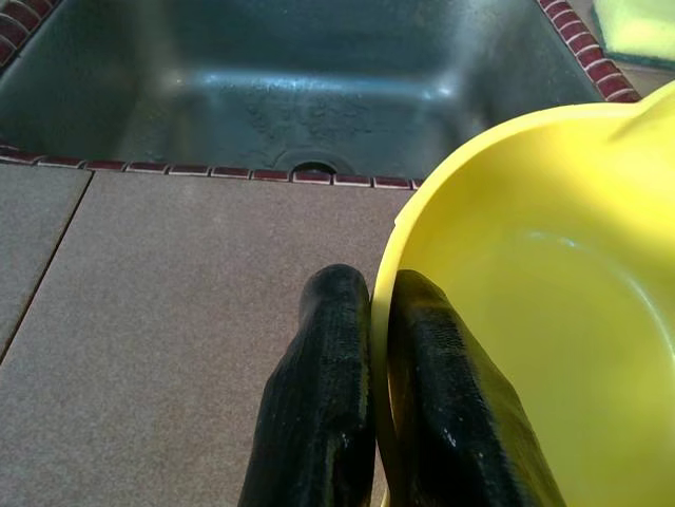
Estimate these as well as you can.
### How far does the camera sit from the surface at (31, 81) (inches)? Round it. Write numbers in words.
Eleven inches.

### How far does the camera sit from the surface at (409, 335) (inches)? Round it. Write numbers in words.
Three inches.

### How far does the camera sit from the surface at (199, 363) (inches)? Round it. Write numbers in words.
Six inches.

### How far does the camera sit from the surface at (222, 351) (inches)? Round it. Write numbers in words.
Six inches.

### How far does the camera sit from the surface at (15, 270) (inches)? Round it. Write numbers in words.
Seven inches.

